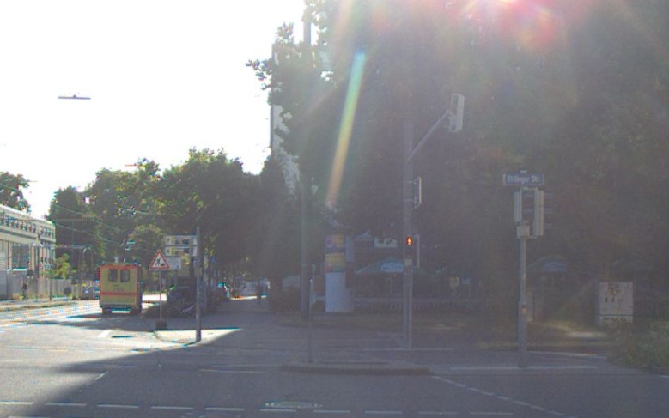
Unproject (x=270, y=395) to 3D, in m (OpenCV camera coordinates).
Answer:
(-0.94, 2.57, 19.91)

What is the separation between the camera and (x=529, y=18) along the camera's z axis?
44.5 meters

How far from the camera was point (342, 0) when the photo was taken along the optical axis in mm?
51610

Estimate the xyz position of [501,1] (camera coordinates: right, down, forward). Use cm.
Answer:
(551, -654, 4644)

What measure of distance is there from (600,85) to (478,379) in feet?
72.3

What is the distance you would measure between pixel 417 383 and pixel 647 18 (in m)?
23.2

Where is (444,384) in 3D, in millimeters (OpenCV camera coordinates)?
(1763, 2669, 22145)

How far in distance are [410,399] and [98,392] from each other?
4.53m

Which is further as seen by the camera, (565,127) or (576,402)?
(565,127)

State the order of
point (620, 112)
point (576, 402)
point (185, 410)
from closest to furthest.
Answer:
1. point (185, 410)
2. point (576, 402)
3. point (620, 112)

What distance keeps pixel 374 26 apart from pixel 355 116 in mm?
3232

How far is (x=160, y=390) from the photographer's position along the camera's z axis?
795 inches

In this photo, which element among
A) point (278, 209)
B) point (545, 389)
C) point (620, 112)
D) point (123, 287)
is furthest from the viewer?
point (278, 209)

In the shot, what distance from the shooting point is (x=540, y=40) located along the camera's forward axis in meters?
43.9

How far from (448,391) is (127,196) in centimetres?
5945

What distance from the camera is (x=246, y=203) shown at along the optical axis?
252ft

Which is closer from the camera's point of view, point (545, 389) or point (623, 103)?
point (545, 389)

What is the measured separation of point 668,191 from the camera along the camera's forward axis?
144ft

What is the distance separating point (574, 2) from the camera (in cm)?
4258

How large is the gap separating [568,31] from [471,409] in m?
26.9

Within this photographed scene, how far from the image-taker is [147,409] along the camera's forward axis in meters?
17.6

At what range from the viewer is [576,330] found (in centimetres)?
4595

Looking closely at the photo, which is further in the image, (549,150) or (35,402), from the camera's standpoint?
(549,150)
